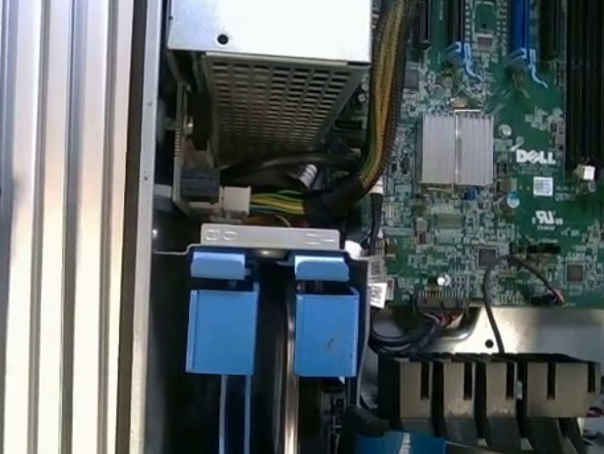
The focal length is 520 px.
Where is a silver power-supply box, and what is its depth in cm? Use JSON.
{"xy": [270, 3], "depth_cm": 15.6}
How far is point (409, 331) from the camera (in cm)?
30.9
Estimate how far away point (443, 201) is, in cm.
31.0
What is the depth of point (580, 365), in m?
0.240
